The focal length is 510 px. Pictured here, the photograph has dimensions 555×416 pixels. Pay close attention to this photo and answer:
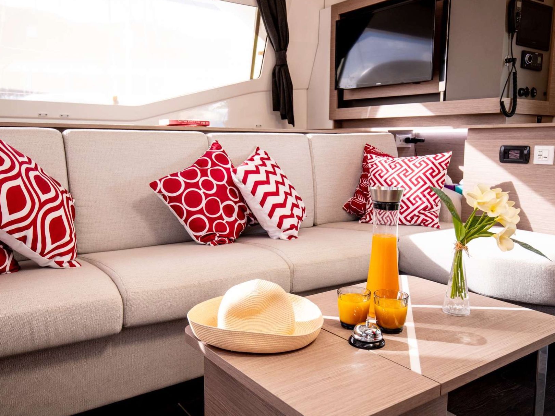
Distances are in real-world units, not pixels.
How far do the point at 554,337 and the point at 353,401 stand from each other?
634 mm

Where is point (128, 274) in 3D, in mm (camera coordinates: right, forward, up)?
(-477, 1616, -215)

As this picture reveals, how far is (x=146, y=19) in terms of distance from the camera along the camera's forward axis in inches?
162

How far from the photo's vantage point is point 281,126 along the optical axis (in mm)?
4880

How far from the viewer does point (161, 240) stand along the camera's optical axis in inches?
85.3

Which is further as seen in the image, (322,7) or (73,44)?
(322,7)

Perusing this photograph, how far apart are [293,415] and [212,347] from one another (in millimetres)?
306

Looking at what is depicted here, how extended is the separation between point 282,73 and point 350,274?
9.99 ft

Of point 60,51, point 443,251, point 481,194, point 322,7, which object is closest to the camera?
point 481,194

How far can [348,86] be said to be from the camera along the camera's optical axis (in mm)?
4371

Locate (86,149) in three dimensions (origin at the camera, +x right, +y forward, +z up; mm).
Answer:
(-767, 2025, 235)

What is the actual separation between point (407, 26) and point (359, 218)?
1788mm

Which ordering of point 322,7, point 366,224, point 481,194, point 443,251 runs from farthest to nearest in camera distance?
point 322,7 → point 366,224 → point 443,251 → point 481,194

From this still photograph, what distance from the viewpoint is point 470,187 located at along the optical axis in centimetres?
297

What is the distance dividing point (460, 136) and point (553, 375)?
6.98ft

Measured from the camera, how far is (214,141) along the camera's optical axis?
7.58 feet

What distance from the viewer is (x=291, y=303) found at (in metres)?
1.21

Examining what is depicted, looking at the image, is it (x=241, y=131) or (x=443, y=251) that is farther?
(x=241, y=131)

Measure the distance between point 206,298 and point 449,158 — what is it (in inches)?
61.5

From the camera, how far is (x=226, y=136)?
2.43 m

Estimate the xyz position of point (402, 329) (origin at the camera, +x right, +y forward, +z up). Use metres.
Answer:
(0.31, 1.25, -0.30)

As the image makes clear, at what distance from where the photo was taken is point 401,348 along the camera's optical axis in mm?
1133

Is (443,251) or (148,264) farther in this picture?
(443,251)
